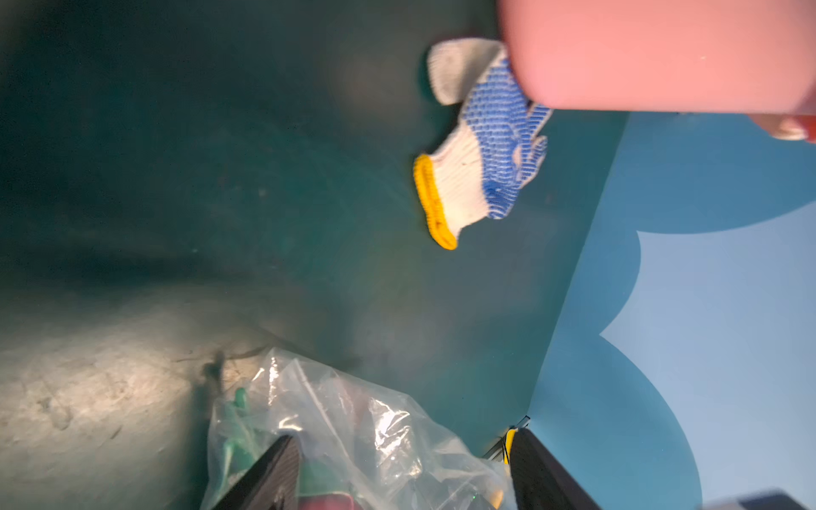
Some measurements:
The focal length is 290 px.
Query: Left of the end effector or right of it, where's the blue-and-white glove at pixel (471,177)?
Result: right
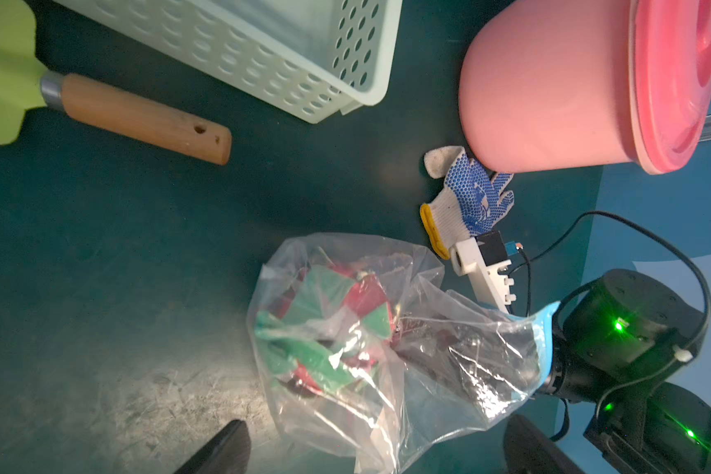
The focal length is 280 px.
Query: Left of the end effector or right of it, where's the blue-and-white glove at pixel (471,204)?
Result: right
